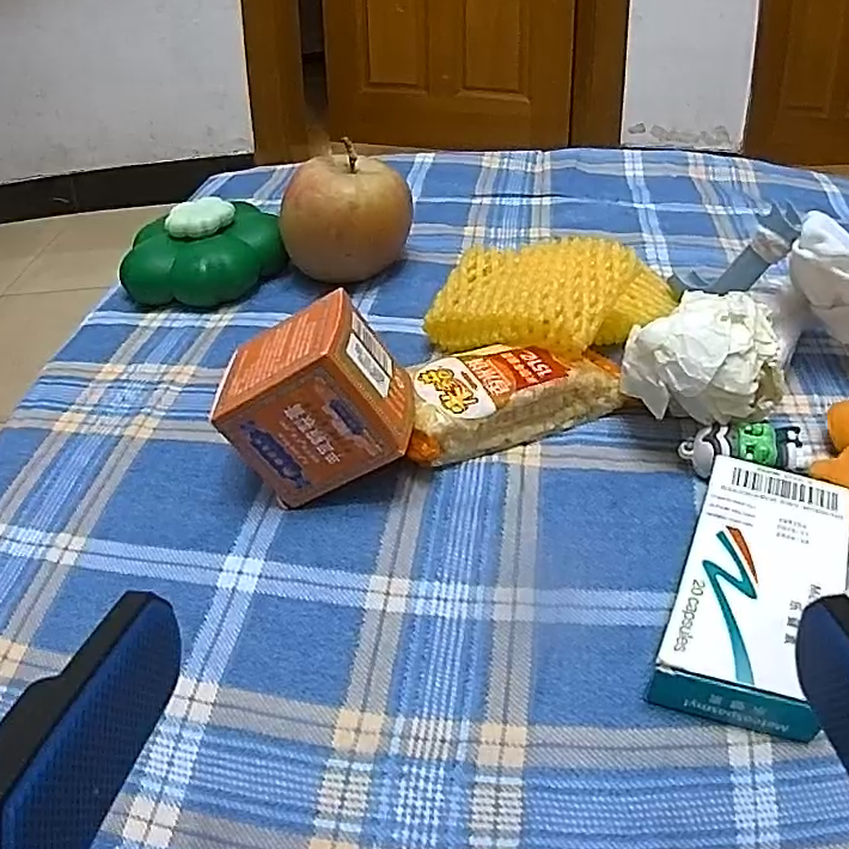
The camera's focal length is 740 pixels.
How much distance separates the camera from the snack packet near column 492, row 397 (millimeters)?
261mm
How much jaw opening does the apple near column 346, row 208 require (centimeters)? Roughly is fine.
7cm
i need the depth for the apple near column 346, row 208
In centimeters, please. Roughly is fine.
34cm
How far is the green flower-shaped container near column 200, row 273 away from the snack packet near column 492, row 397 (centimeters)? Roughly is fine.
18cm
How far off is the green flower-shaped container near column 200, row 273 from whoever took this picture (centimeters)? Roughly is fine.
34cm
